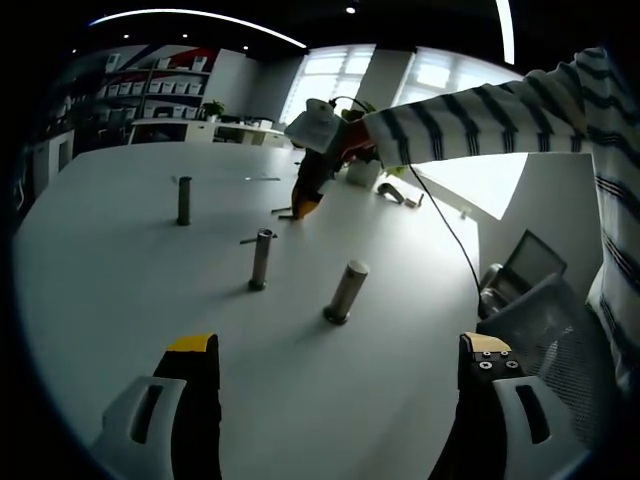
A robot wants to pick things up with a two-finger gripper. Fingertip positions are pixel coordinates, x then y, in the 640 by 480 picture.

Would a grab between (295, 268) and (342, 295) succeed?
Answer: No

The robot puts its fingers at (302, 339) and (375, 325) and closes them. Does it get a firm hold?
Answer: No

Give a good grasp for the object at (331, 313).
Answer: [[328, 296], [363, 289]]

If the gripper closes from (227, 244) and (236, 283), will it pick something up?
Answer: No

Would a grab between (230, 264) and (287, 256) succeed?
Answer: Yes

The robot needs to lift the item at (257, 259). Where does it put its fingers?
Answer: [[252, 242], [271, 280]]

